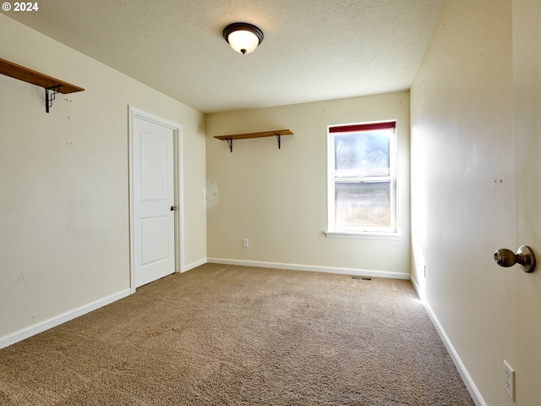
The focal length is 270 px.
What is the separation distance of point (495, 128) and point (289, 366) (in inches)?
67.1

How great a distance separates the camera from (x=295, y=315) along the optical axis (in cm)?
247

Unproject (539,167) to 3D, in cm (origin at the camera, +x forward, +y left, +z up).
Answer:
(64, -64, 8)

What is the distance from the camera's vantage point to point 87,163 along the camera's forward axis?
8.45 feet

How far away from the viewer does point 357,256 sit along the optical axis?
144 inches

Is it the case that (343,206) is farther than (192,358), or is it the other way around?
(343,206)

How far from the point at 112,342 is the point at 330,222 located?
283 cm

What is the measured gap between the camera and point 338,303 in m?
2.73

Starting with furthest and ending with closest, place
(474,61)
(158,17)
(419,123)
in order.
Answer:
(419,123)
(158,17)
(474,61)

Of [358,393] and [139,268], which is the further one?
[139,268]

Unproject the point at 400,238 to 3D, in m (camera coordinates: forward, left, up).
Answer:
(3.49, -1.68, -0.45)

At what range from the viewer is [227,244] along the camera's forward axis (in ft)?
14.1

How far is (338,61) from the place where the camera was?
267 centimetres

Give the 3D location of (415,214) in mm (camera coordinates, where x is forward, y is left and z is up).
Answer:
(3084, -1660, -131)

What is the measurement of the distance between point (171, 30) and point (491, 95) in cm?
223

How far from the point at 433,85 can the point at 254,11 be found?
1.56m

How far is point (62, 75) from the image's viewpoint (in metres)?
2.36

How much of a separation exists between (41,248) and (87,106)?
4.40ft

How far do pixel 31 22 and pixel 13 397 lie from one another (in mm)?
2548

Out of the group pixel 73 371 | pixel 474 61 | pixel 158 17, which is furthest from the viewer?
pixel 158 17

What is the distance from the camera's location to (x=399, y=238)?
11.4 feet

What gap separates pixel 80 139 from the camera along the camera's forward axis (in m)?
2.52

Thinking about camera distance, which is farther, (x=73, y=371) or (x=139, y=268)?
(x=139, y=268)
